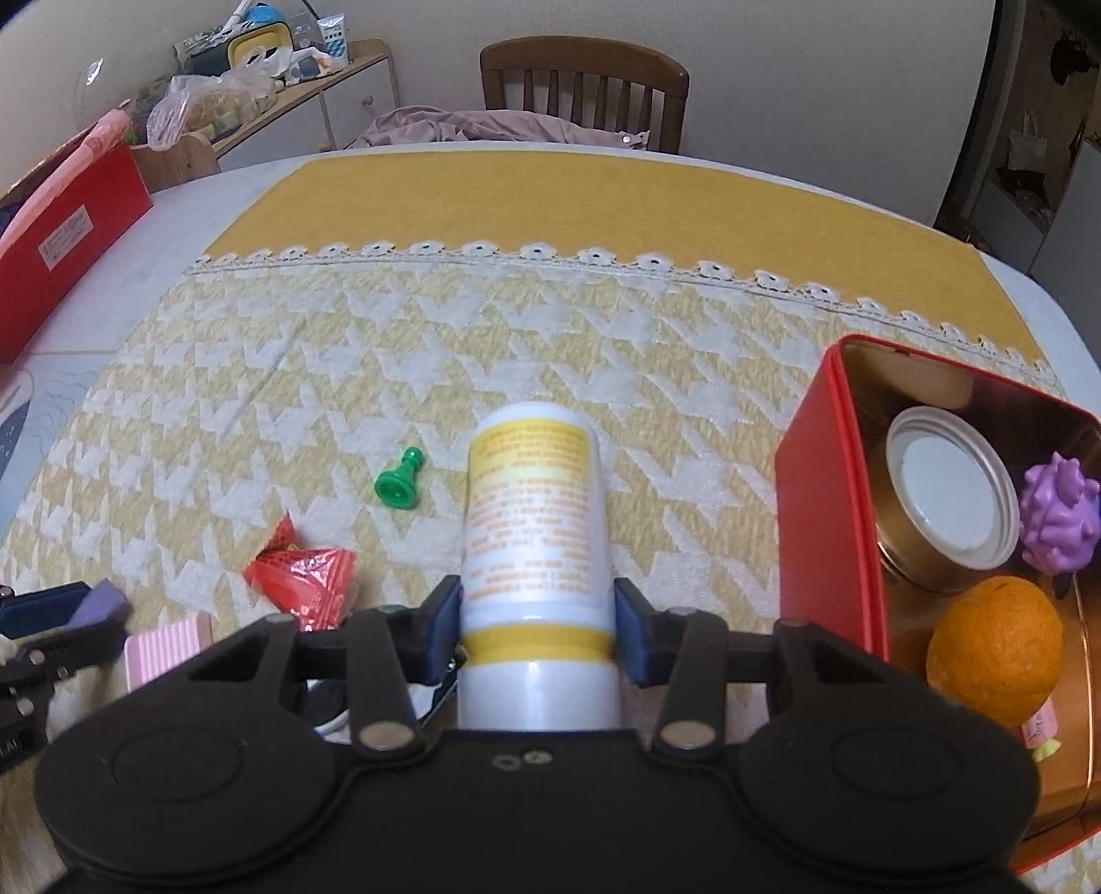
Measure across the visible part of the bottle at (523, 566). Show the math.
Actual size ≈ 3.8 cm
Edges: (462, 566), (610, 566)
Size in pixels = 610 − 462 = 148 px
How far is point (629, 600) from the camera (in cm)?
11.7
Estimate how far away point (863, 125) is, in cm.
74.6
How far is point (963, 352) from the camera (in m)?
0.242
